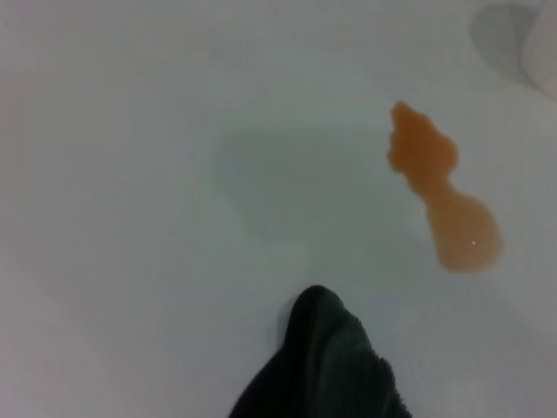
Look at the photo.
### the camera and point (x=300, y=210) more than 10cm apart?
yes

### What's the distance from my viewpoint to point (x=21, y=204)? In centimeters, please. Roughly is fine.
approx. 24cm

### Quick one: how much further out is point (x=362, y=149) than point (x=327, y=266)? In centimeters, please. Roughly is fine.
approx. 4cm

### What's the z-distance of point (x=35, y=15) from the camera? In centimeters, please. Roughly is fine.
approx. 30cm

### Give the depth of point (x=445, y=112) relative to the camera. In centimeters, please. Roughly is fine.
approx. 32cm

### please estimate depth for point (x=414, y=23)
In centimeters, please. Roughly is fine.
approx. 36cm

